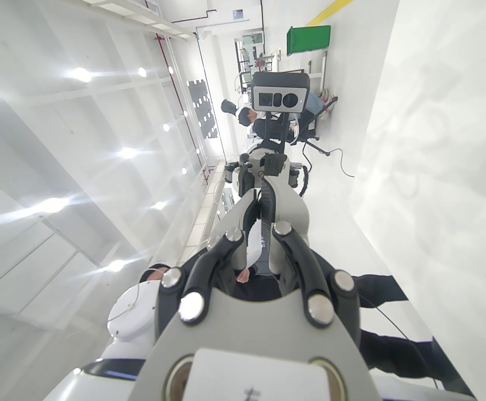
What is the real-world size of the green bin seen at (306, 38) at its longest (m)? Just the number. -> 0.49
